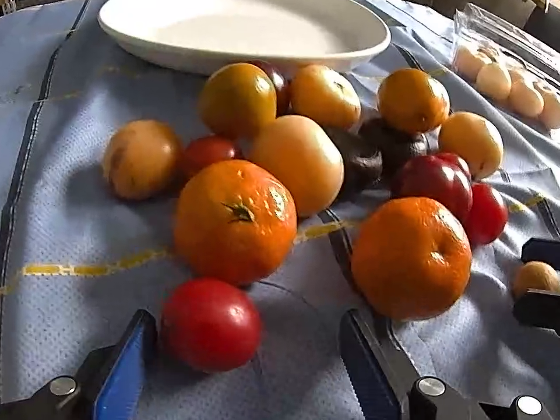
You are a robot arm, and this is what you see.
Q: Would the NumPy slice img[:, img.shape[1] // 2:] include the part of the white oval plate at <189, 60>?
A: no
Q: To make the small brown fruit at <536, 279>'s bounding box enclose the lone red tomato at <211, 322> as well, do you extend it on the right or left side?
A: left
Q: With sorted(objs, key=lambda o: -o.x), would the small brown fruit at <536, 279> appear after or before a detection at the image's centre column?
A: before
